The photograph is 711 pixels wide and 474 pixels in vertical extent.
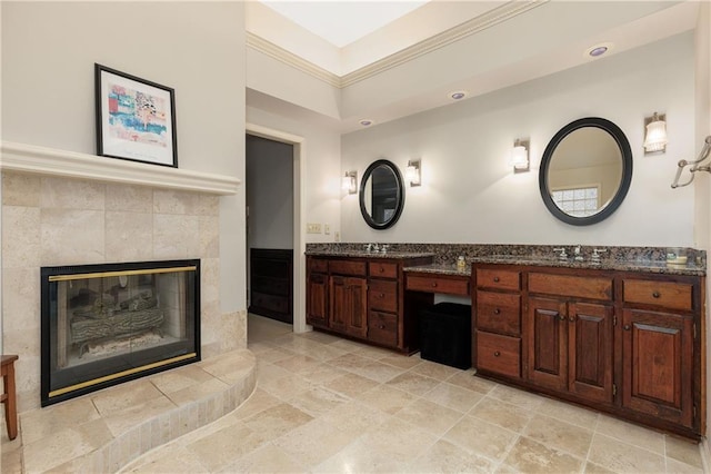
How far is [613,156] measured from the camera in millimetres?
2648

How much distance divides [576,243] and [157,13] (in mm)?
3649

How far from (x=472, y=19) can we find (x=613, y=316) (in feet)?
8.30

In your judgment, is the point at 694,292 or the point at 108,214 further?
the point at 108,214

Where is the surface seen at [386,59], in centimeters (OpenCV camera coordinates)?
(31, -182, 350)

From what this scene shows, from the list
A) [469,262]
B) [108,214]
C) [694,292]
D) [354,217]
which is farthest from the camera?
[354,217]

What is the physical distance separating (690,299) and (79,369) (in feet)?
11.9

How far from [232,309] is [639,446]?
2877mm

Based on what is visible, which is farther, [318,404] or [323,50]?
[323,50]

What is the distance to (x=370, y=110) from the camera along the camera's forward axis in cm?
377

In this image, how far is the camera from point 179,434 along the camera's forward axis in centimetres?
195

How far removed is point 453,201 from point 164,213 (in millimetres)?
2668

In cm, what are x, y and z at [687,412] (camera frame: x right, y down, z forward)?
(184, 97, 189)

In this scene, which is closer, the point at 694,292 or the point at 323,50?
the point at 694,292

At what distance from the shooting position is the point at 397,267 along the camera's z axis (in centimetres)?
332

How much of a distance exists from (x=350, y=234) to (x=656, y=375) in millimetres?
3233

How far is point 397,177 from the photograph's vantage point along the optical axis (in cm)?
405

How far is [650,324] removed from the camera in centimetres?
202

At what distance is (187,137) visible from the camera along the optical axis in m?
2.63

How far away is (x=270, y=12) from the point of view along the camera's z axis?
3402mm

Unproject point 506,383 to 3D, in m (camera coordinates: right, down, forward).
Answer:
(1.16, 1.13, 2.64)

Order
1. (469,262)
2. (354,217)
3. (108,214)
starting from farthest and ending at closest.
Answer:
(354,217) → (469,262) → (108,214)

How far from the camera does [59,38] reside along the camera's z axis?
6.72 ft
